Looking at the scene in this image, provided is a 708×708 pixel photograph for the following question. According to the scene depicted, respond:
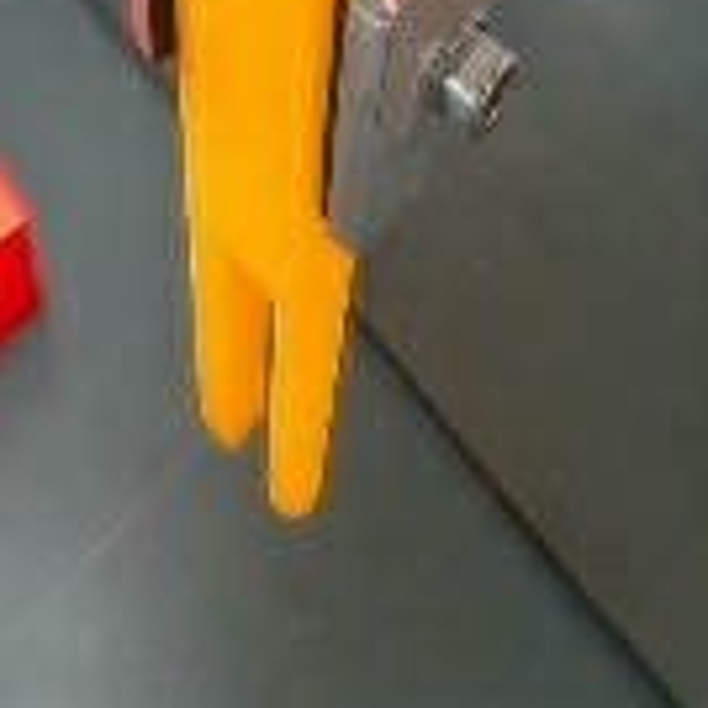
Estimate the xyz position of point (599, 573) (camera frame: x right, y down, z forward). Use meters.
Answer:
(0.097, 0.065, 0.354)

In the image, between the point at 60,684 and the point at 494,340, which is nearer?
the point at 60,684

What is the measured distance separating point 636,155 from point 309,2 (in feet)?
0.83

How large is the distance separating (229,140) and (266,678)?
221 millimetres

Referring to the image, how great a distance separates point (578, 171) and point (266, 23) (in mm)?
248

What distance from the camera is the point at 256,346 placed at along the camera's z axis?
20.1 cm

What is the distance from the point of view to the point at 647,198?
33.7 centimetres

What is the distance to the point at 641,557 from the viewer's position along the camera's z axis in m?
0.35

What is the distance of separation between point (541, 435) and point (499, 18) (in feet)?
0.44

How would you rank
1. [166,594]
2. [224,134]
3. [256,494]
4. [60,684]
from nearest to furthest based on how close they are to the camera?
[224,134] → [60,684] → [166,594] → [256,494]

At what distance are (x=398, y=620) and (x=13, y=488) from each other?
166 mm

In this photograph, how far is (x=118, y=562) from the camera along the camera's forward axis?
33.5 cm

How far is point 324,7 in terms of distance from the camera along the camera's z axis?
114 mm

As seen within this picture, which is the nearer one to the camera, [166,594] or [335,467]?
[166,594]

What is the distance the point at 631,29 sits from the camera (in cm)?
33.4

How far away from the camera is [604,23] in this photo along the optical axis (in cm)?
33.8

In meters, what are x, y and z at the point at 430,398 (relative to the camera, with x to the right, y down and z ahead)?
(0.033, 0.014, 0.380)

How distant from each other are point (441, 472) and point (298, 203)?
0.802ft

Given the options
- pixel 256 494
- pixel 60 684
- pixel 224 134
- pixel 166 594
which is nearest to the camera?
pixel 224 134

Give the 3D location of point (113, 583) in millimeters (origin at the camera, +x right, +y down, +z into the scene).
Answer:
(-98, 70, 331)

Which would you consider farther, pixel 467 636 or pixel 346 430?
pixel 346 430

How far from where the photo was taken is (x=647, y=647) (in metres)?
0.35

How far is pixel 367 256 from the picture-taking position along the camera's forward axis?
1.273 ft
